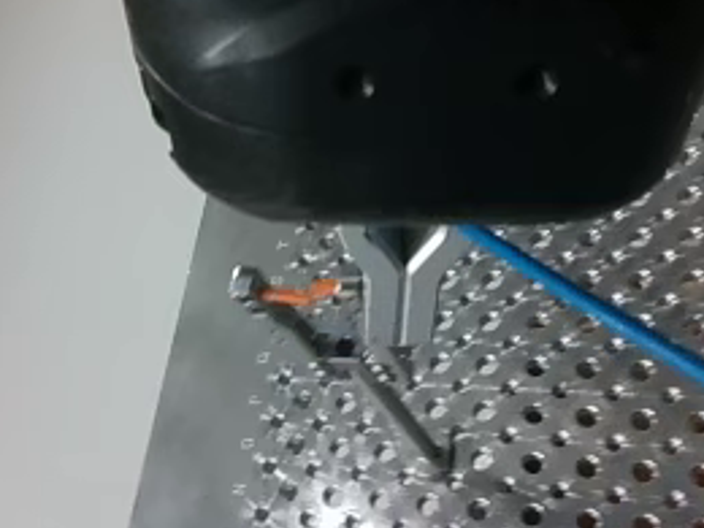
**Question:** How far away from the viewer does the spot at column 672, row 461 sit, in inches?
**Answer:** Around 11.9 in

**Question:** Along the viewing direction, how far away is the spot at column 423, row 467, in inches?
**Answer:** Around 13.0 in

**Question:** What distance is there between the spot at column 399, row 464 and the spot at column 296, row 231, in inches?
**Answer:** Around 5.1 in

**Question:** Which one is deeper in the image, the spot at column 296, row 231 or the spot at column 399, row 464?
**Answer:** The spot at column 296, row 231

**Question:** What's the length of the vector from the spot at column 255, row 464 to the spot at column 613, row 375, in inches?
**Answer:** Around 6.0 in

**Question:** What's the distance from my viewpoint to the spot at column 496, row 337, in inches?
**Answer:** Around 13.7 in

